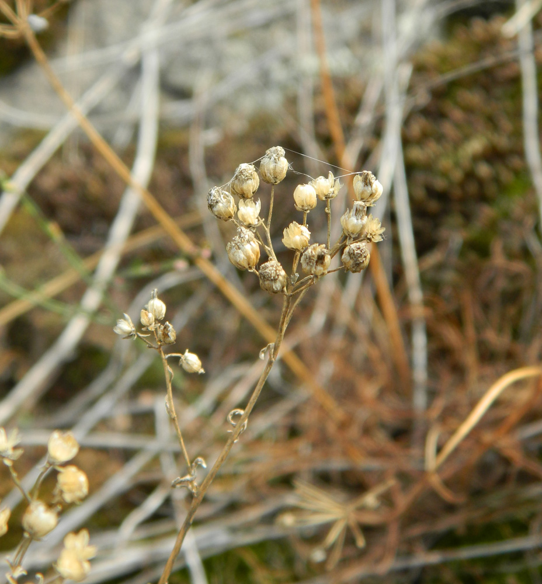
Query: What's the end-to-end length of the plant stem @ (173, 407) in cm?
Result: 1.8 cm
Query: I'm wondering whether the flower cluster @ (296, 230) is less wide than 1 cm. Yes or no?
Result: No
Query: How wide does the plant stem @ (173, 407) measure in cm?
Result: 0.1 cm
Query: What is the depth value of the fuzzy seed capsule top @ (274, 165) in cm?
Result: 10.4 cm
